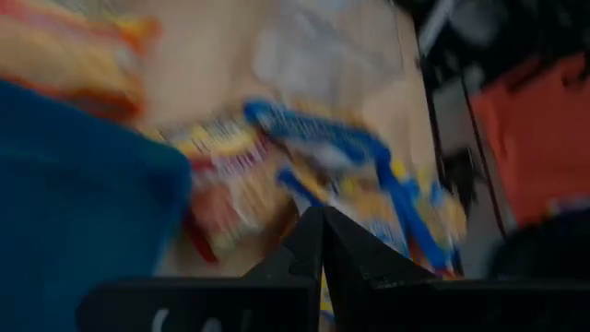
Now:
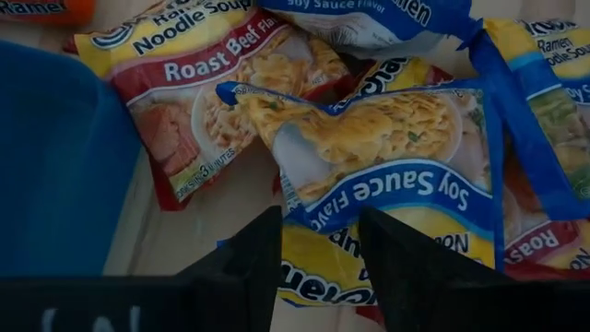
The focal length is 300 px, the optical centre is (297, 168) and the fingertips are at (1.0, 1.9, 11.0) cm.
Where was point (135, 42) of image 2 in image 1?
[196, 142]
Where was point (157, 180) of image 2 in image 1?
[200, 243]
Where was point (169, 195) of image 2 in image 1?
[209, 253]
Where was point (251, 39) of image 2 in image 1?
[263, 151]
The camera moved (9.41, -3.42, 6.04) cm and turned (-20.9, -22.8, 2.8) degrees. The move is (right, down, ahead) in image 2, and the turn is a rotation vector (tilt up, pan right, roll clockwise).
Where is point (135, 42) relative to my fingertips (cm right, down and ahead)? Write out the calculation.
Match in image 1: (196, 142)
Lens distortion: small
Corrected for the turn = (196, 142) rotated by (20.9, 22.8, -2.8) degrees = (313, 29)
Shift in x = 313 - 135 = 178 px
Pixels from centre = 313 - 297 = 16 px
Depth = (focal length * move right - pixels from centre * move ahead) / shift = (300 * 9.41 - 16 * 6.04) / 178 = (2823 - 96.64) / 178 = 2726.36 / 178 = 15.3 cm
Right of the camera = (x - centre x) * depth / focal length = (135 - 297) * 15.3 / 300 = -8.3 cm
Down from the camera = (y - centre y) * depth / focal length = (42 - 168) * 15.3 / 300 = -6.4 cm
Offset = (right, down, depth) - fingertips = (-8.3, -6.4, 15.3) - (1.0, 1.9, 11.0) = (-9.3, -8.3, 4.3) cm
Would the fingertips close on that exact spot? no
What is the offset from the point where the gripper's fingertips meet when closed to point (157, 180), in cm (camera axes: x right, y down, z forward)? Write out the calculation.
Match in image 1: (200, 243)
Lens distortion: small
Corrected for the turn = (200, 243) rotated by (20.9, 22.8, -2.8) degrees = (325, 131)
Shift in x = 325 - 157 = 168 px
Pixels from centre = 325 - 297 = 28 px
Depth = (focal length * move right - pixels from centre * move ahead) / shift = (300 * 9.41 - 28 * 6.04) / 168 = (2823 - 169.12) / 168 = 2653.88 / 168 = 15.8 cm
Right of the camera = (x - centre x) * depth / focal length = (157 - 297) * 15.8 / 300 = -7.4 cm
Down from the camera = (y - centre y) * depth / focal length = (180 - 168) * 15.8 / 300 = 0.6 cm
Offset = (right, down, depth) - fingertips = (-7.4, 0.6, 15.8) - (1.0, 1.9, 11.0) = (-8.4, -1.3, 4.8) cm
Would the fingertips close on that exact spot? no
